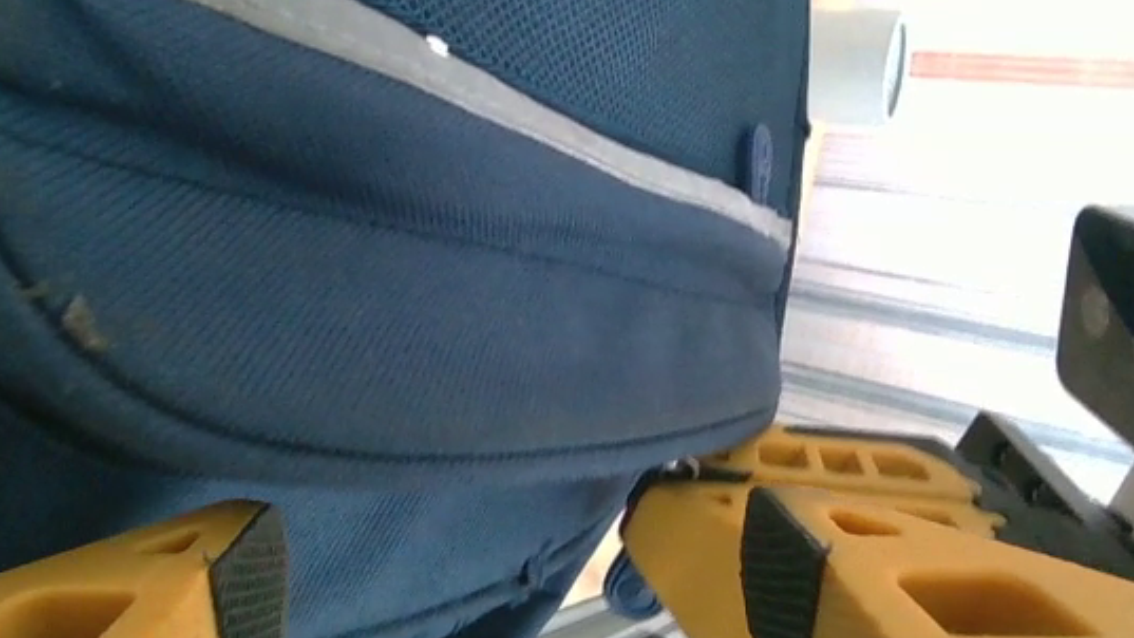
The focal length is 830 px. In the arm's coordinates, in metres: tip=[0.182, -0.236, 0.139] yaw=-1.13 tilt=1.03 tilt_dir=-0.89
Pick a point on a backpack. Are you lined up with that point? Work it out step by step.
Backpack: at (305, 85)
Going straight down, the gripper lands at: (390, 485)
Offset right in the picture: about -0.004 m
Offset up in the picture: about 0.050 m
Picture right, in the arm's axes = (cos(yaw), sin(yaw)) = (cos(-1.13), sin(-1.13)) = (0.427, -0.904)
Picture up, in the arm's axes = (-sin(yaw), cos(yaw)) = (0.904, 0.427)
Move = offset right * picture right + offset up * picture up = -0.004 * (0.427, -0.904) + 0.050 * (0.904, 0.427) = (0.043, 0.025) m
Target = tip + move = (0.182, -0.236) + (0.043, 0.025) = (0.225, -0.211) m
Distance to move = sqrt(0.043^2 + 0.025^2) = 0.050 m
Lined up (within 0.02 m)? 0.050 >= 0.02, so no
